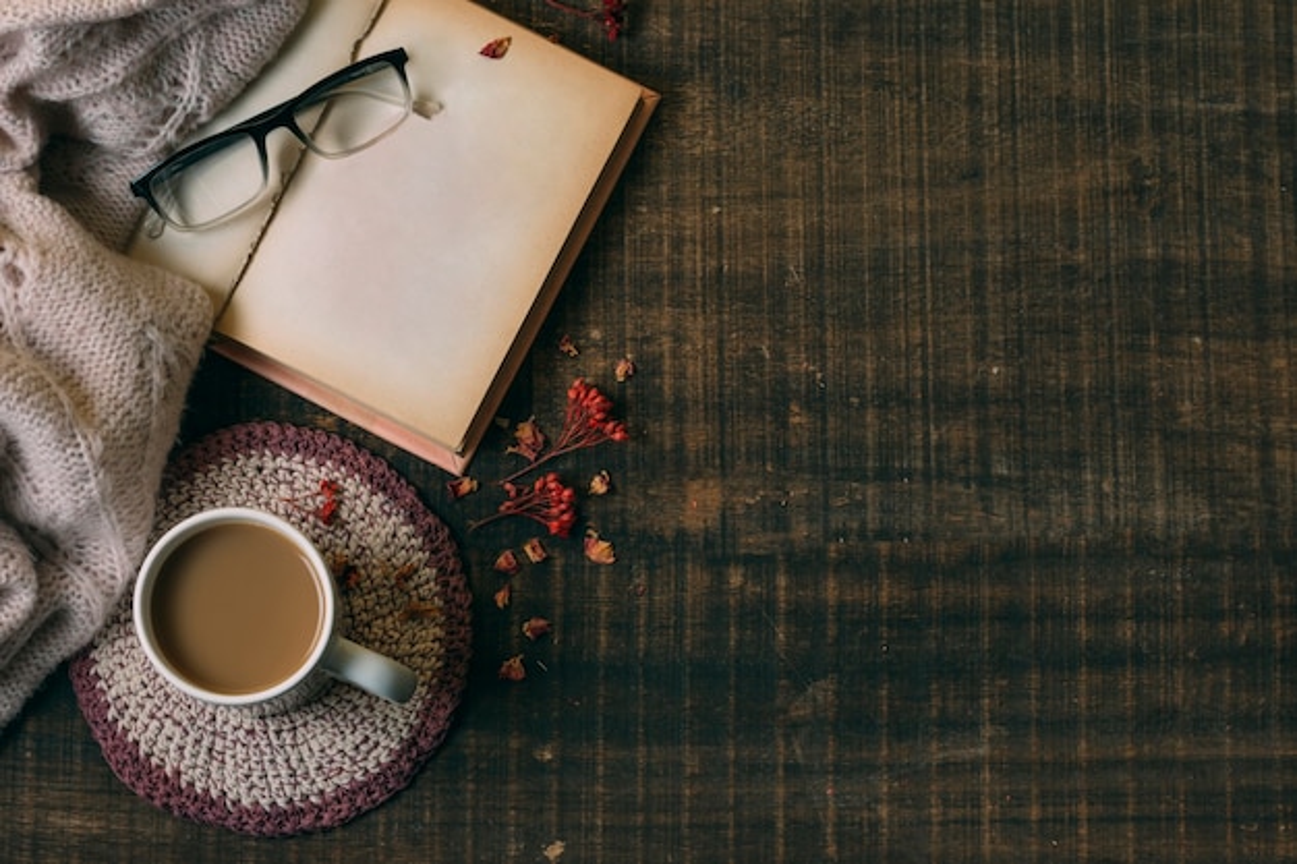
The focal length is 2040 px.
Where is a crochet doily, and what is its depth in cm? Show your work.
Position in the image: (344, 717)
Endpoints: (208, 821), (386, 465)
Size in pixels = √((386 - 208)² + (821 - 465)²) = 398 px
Real size ≈ 18.4 cm
Distance from the camera = focal length · real size / size in pixels = 2040 · 18.4 / 398 = 94.3 cm
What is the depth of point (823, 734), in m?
0.957
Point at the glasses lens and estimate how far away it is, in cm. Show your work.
Position in the image: (210, 183)
Endpoints: (160, 208), (260, 158)
Size in pixels = √((260 - 160)² + (208 - 158)²) = 112 px
Real size ≈ 5.1 cm
Distance from the camera = focal length · real size / size in pixels = 2040 · 5.1 / 112 = 92.9 cm
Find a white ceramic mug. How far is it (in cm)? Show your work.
Position in the image: (249, 616)
Endpoints: (146, 560), (407, 699)
Size in pixels = √((407 - 146)² + (699 - 560)²) = 296 px
Real size ≈ 12.9 cm
Distance from the camera = focal length · real size / size in pixels = 2040 · 12.9 / 296 = 88.9 cm
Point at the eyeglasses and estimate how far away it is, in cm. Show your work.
Position in the image: (245, 150)
Endpoints: (150, 206), (405, 77)
Size in pixels = √((405 - 150)² + (206 - 77)²) = 286 px
Real size ≈ 13.2 cm
Distance from the camera = focal length · real size / size in pixels = 2040 · 13.2 / 286 = 94.2 cm
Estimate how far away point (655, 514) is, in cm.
96.1
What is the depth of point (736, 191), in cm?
97.2
